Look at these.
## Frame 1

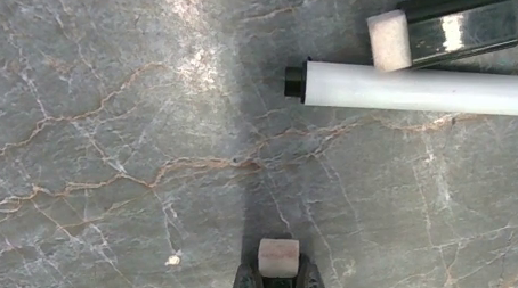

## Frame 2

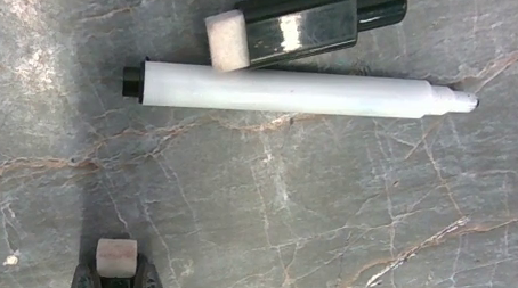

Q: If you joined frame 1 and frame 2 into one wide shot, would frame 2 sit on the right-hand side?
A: yes
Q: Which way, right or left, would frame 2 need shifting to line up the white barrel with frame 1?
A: right
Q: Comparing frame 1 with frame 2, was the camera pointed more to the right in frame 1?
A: no
